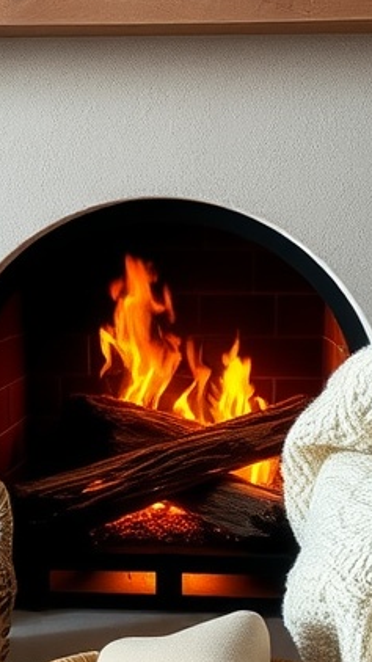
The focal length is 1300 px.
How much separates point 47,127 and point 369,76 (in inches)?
19.2

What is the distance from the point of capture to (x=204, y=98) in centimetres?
198

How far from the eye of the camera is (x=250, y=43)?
77.3 inches

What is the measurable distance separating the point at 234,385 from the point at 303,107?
52 centimetres

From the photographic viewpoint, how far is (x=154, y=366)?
2.25 metres

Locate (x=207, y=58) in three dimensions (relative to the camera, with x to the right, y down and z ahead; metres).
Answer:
(0.03, -0.40, 1.97)

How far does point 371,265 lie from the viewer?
199 centimetres

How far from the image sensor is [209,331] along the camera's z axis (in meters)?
2.25

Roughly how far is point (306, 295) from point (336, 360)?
13 centimetres

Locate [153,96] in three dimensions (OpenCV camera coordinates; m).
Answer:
(-0.05, -0.35, 1.99)

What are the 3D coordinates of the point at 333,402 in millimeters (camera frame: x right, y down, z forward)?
(164, 80, 1444)

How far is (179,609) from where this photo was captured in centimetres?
213

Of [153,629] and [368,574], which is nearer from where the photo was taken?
[368,574]

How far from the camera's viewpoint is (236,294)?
2.23m

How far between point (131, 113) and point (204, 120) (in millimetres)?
112

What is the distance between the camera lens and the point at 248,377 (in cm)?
225

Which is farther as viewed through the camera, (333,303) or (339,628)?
(333,303)

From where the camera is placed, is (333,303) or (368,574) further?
(333,303)

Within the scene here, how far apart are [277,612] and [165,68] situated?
35.1 inches

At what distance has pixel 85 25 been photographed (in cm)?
185

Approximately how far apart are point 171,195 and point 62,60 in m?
0.26
